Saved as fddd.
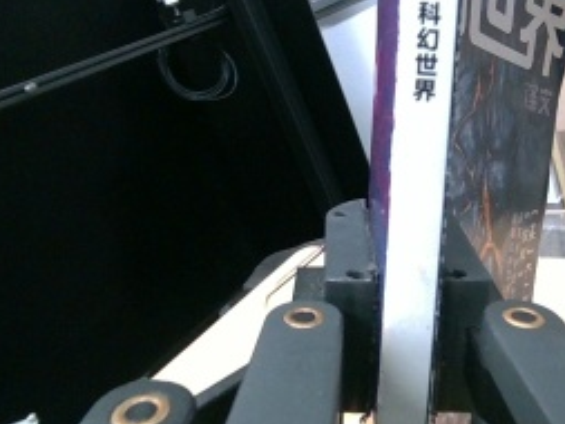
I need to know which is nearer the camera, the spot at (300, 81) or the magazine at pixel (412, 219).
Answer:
magazine at pixel (412, 219)
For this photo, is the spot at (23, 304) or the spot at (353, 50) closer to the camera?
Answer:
spot at (23, 304)
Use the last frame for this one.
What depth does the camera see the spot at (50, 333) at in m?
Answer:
1.35
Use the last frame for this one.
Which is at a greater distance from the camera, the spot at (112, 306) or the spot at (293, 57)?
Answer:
spot at (293, 57)
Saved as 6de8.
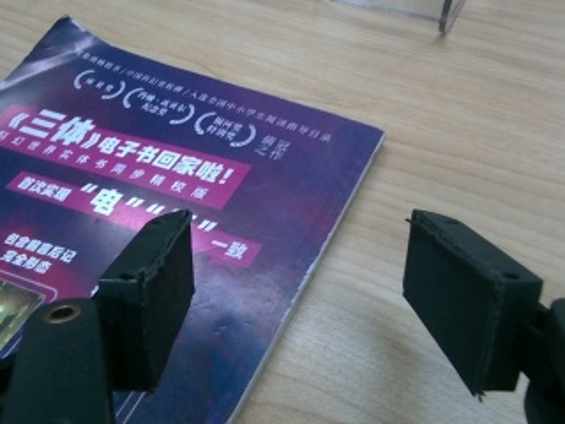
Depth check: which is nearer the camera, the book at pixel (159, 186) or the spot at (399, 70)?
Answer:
book at pixel (159, 186)
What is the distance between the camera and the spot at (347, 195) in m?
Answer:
0.14
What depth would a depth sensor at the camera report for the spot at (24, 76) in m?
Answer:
0.20
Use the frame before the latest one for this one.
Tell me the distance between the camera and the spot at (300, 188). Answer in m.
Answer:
1.86
